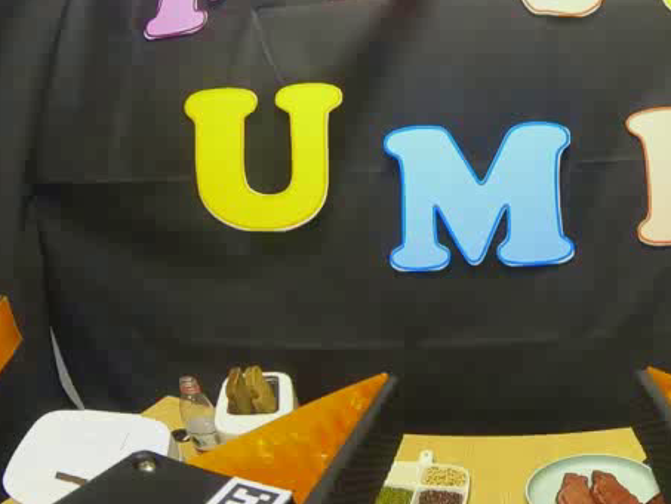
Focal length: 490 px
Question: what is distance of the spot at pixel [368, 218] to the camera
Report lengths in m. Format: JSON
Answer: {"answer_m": 0.906}

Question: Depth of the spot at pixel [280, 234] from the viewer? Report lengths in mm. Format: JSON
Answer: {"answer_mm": 954}

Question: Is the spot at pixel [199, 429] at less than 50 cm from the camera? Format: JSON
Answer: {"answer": false}

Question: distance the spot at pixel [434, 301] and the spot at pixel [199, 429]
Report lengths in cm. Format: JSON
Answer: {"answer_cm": 51.4}

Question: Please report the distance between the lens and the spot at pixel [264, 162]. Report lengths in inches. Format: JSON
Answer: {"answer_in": 36.9}

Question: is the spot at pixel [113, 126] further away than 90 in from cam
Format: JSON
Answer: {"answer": false}

